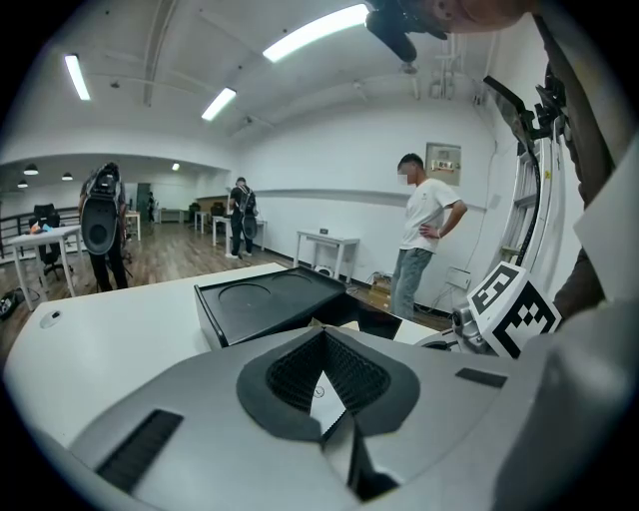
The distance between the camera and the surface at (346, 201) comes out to 7.4 ft.
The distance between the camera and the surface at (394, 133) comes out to 5.5 ft.
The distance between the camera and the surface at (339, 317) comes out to 1.0 ft.
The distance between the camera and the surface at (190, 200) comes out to 13.7 ft.
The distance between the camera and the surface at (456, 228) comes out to 4.8 ft.
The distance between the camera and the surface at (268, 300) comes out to 0.7 ft.
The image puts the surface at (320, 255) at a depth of 8.7 ft.
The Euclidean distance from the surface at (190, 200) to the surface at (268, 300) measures 20.8 ft.
